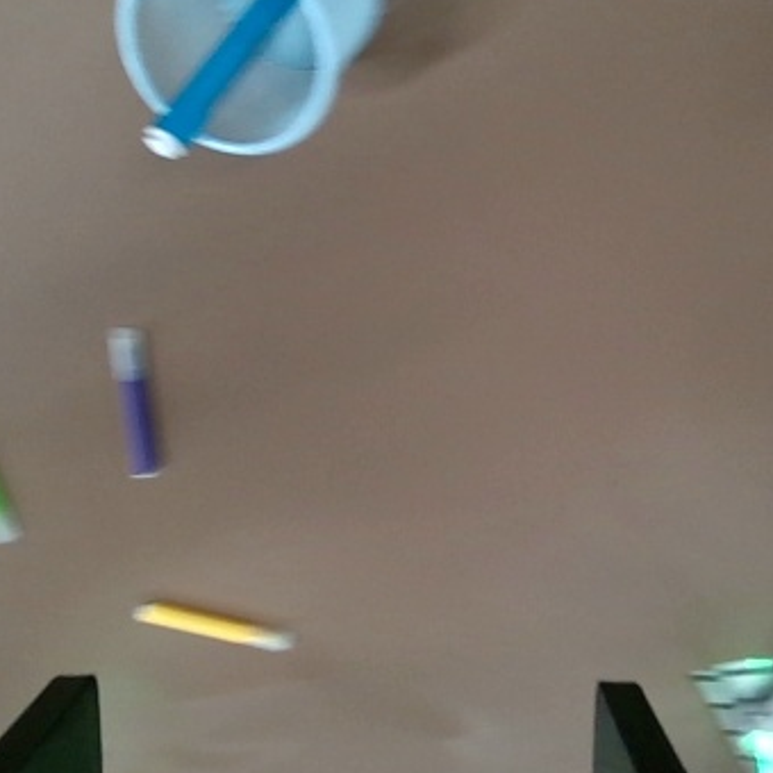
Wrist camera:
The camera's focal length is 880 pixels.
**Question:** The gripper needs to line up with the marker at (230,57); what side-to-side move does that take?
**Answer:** Looks like 6.6 cm to the left.

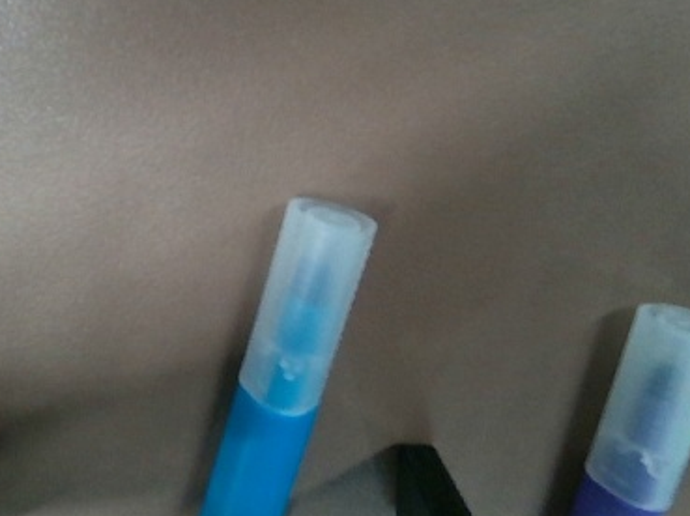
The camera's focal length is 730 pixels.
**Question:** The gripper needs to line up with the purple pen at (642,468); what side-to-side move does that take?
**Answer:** Looks like 8.3 cm to the right.

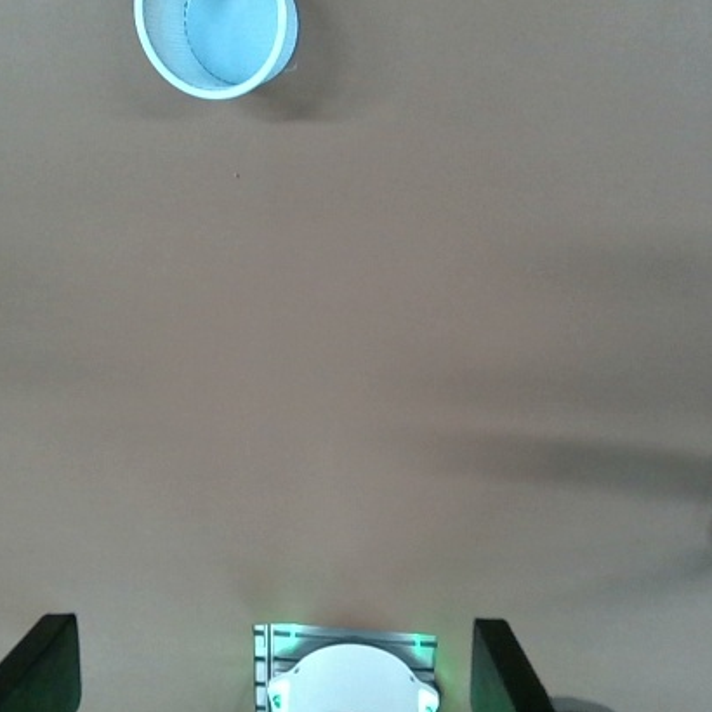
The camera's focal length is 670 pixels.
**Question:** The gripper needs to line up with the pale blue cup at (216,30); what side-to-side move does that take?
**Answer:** Looks like 6.5 cm to the left.

